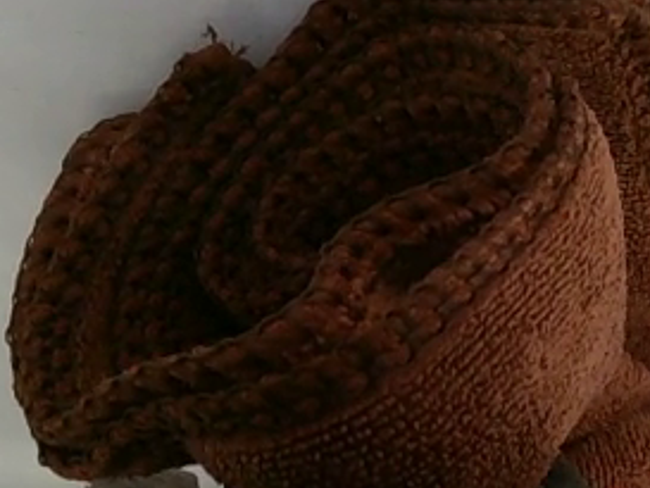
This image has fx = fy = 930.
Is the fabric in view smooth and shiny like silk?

No, it's rough and textured

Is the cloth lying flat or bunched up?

Bunched up and curled over

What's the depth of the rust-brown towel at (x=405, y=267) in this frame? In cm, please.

9.8

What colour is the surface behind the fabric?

Pale grey or white

